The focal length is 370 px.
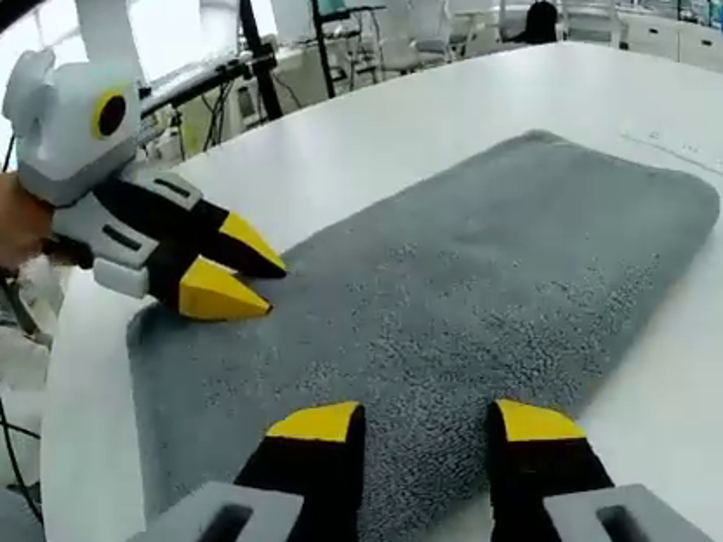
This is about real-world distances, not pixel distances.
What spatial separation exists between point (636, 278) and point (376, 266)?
13.4cm

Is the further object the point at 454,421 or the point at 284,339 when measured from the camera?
the point at 284,339

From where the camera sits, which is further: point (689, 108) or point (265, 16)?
point (265, 16)

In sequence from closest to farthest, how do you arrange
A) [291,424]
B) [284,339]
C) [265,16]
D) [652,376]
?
1. [291,424]
2. [652,376]
3. [284,339]
4. [265,16]

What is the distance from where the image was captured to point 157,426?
144 mm

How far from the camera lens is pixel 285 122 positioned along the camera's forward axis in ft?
1.76

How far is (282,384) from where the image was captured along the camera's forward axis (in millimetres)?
150

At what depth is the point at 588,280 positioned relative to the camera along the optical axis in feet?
0.48

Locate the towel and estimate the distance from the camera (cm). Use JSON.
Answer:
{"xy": [482, 271], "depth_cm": 17.2}

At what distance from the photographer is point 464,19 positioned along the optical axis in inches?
112.63

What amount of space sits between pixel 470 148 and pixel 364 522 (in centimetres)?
31.0

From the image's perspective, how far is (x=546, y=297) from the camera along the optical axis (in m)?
0.15

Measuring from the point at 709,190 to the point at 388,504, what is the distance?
0.26 metres

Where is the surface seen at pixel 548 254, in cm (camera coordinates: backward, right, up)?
(-16.7, 9.3, 0.7)

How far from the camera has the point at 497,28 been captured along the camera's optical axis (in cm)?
219.9

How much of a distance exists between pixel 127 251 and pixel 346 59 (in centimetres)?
218.4

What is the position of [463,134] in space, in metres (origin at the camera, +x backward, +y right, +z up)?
(-0.345, 0.101, 0.139)

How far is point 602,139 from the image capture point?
0.922 ft
